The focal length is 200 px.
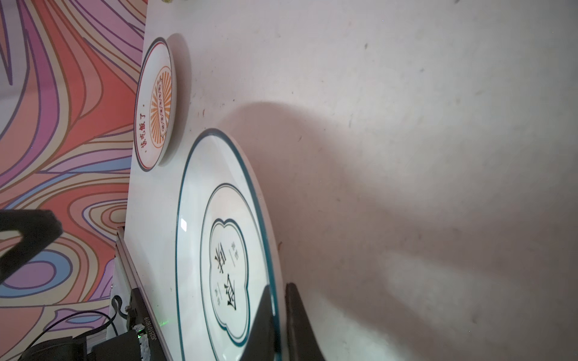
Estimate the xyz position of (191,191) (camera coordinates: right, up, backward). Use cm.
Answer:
(-8.7, -1.0, -20.2)

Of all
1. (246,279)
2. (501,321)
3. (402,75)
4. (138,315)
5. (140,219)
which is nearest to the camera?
(501,321)

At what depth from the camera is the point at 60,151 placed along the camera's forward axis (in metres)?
0.413

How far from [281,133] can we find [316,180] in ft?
0.141

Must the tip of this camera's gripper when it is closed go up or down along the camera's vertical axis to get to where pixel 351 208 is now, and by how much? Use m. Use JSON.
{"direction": "up", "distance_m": 0.037}

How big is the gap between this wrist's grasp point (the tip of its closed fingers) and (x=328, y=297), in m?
0.035

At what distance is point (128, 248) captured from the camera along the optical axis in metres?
0.439

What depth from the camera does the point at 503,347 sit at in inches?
2.79

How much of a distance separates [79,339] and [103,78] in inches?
17.39

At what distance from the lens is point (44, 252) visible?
43.2 cm

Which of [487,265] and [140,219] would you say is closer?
[487,265]

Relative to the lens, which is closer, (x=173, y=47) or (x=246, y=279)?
(x=246, y=279)

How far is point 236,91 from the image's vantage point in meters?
0.184

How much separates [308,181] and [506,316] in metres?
0.094

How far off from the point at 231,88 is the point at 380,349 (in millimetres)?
203

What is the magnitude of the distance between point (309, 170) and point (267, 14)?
4.85 inches

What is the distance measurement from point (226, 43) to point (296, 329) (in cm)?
22.3

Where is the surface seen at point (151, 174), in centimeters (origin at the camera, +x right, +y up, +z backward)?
(-22.0, 1.0, -34.9)

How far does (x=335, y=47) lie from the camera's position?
11.7 cm

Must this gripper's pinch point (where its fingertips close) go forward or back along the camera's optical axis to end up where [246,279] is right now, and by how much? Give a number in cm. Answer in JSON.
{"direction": "forward", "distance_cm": 4.4}

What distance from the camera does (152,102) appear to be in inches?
13.32

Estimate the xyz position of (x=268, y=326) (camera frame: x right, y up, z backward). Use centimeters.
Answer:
(-0.3, -4.5, -6.6)

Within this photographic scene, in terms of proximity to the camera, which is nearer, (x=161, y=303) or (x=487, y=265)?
(x=487, y=265)

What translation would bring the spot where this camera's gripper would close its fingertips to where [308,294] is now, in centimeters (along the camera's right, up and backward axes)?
(1.3, -1.6, -3.2)

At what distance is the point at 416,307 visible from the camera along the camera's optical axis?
0.289 feet

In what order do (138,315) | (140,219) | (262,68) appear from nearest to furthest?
(262,68)
(138,315)
(140,219)

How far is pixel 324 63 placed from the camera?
121mm
